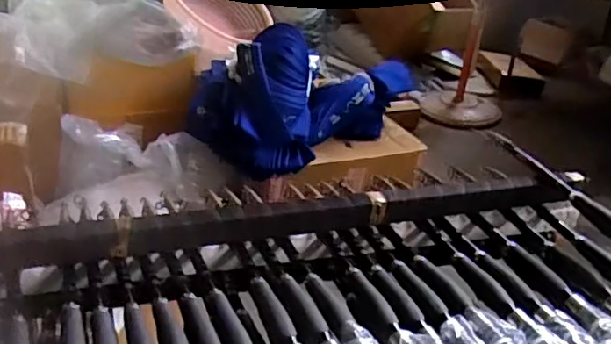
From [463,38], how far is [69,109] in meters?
1.750

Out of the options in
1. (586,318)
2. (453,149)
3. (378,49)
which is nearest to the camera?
(586,318)

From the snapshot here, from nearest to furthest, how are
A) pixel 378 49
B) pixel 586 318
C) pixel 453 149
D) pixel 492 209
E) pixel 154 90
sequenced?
pixel 586 318
pixel 492 209
pixel 154 90
pixel 453 149
pixel 378 49

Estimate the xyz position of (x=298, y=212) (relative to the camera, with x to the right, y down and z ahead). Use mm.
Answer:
(-9, 51, 748)

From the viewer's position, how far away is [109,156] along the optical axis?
1618 mm

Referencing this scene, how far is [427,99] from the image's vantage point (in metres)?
2.623

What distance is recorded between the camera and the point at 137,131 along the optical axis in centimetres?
177.0

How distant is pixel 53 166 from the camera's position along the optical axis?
1664 millimetres

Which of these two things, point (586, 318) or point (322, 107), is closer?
point (586, 318)

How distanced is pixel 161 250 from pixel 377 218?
0.272 metres

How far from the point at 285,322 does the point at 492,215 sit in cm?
37.9

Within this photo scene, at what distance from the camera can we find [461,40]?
2.685 m

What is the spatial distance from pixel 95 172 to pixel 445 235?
1.106 metres

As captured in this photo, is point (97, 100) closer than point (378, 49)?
Yes

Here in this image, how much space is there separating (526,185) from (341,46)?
201.5cm

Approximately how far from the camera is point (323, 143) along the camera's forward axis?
1.705 meters

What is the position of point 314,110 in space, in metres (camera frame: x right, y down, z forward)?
(0.025, -0.168, 1.627)

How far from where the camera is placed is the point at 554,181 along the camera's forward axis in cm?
81.9

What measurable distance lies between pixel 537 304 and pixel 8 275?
0.578 m

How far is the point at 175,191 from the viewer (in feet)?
5.113

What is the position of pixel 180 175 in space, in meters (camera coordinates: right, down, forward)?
(-0.321, 0.008, 1.539)

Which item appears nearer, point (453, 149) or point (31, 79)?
point (31, 79)

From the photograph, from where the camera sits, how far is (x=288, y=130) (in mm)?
1505
